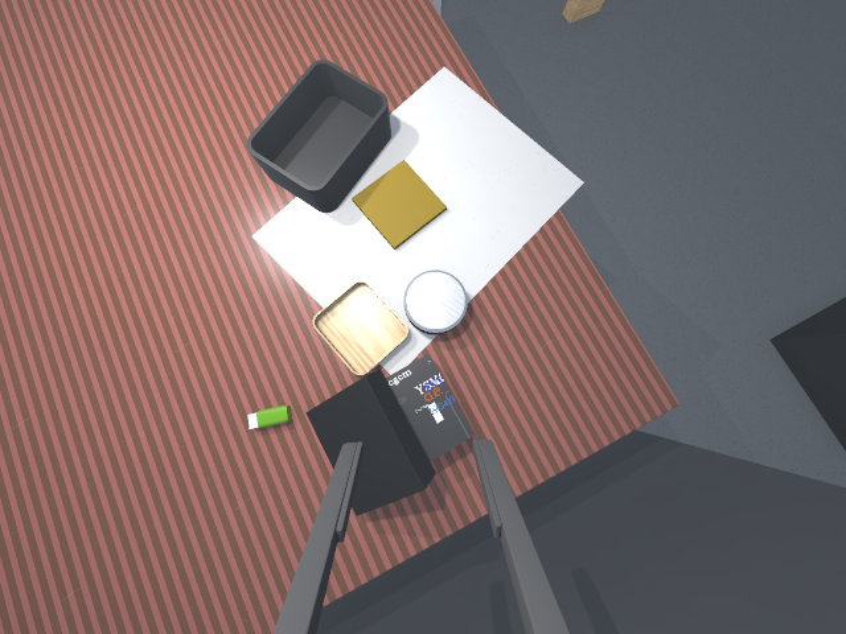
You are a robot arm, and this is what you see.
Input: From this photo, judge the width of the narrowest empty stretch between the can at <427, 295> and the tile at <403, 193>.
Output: 2.3 inches.
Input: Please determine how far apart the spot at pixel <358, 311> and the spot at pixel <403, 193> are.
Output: 7.4 inches.
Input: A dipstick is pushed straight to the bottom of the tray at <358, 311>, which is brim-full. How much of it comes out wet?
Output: 0.6 inches.
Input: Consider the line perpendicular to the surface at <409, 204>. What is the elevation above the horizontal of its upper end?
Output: 90°.
